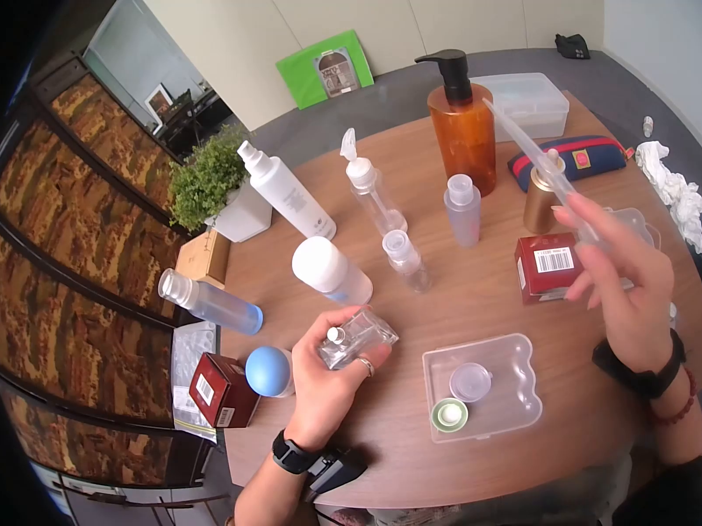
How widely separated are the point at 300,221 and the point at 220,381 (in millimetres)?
231

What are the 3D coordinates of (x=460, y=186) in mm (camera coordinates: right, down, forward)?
(98, -70, 222)

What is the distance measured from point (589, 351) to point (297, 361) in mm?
308

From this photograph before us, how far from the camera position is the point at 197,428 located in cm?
36.0

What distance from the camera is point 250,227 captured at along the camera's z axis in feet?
1.521

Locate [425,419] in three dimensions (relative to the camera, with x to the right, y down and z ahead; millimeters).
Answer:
(71, 160, 234)

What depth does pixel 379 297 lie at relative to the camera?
0.320 metres

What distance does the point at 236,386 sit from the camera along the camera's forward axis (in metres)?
0.338

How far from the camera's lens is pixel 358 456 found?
0.233m

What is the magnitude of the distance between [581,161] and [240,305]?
0.502 metres

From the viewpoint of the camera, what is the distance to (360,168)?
0.247 meters

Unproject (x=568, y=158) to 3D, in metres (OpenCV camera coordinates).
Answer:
(0.275, -0.138, 0.244)

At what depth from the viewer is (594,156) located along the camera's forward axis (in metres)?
0.224

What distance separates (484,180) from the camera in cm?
30.1

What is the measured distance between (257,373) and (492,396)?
0.862 feet

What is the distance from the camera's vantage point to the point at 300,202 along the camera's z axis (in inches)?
12.57
